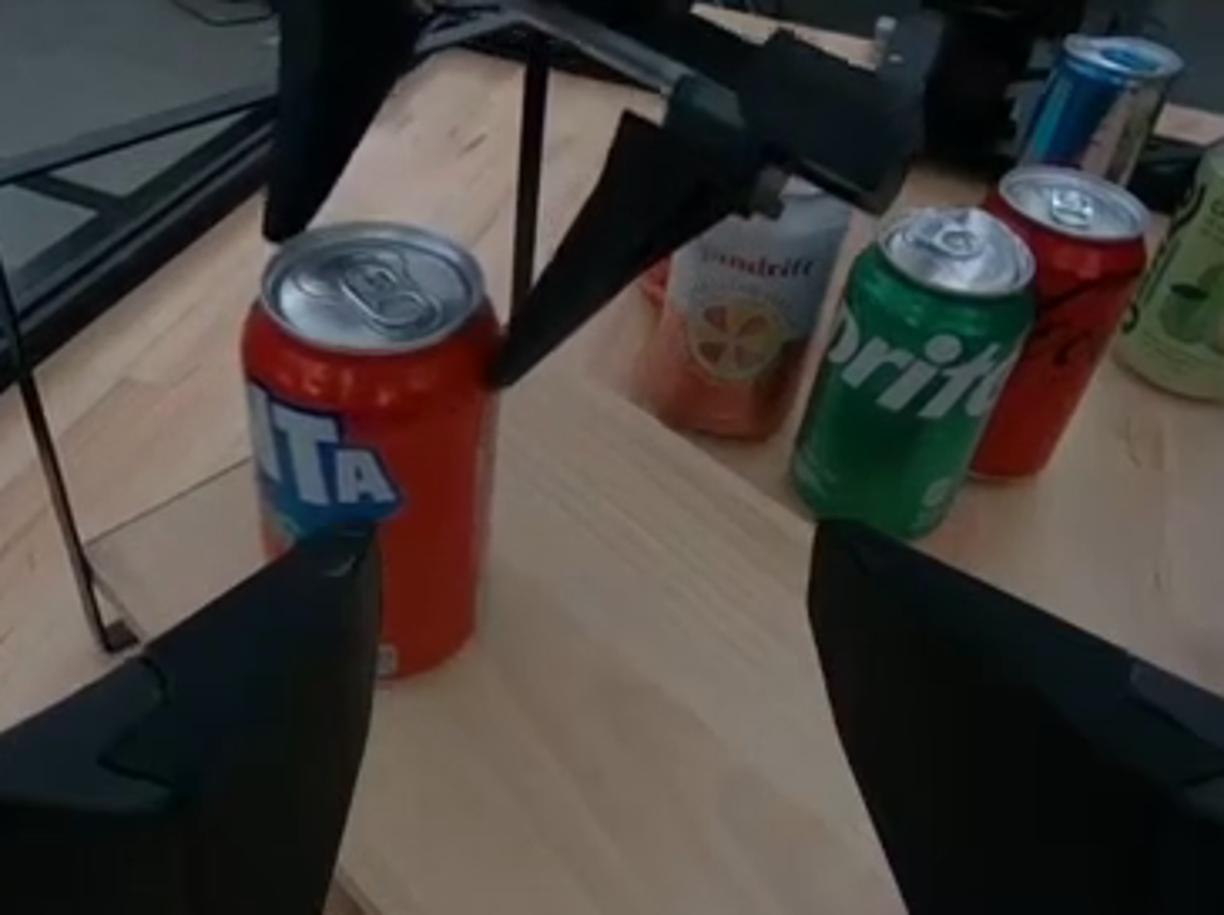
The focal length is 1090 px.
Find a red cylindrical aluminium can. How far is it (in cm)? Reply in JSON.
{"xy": [370, 343], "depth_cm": 25.2}
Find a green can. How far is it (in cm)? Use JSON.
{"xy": [937, 313], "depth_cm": 36.5}
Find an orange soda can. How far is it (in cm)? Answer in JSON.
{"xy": [719, 370], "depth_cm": 46.1}
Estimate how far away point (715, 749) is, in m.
0.32
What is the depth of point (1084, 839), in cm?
6.5
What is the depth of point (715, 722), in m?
0.33
